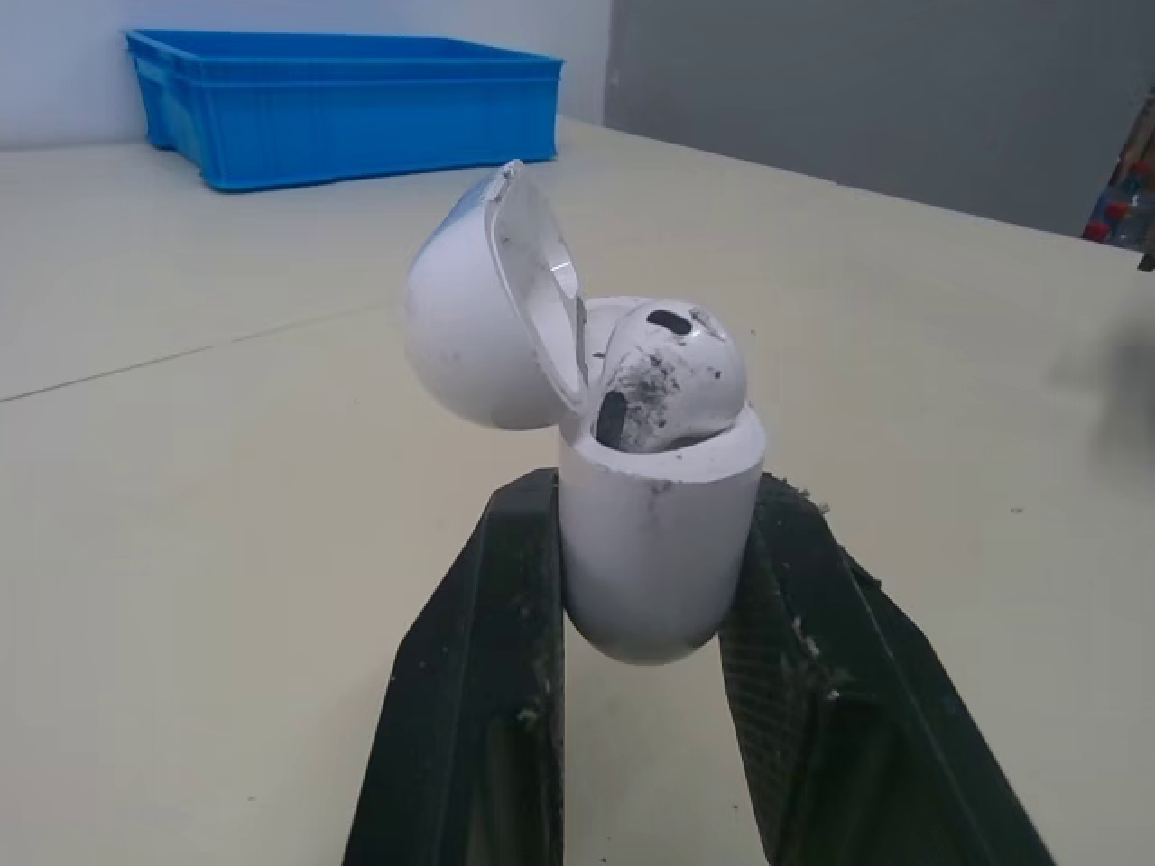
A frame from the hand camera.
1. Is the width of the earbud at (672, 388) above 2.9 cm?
no
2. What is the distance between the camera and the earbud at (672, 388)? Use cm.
approximately 6.4 cm
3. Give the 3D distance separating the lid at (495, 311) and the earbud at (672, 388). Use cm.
approximately 1.7 cm
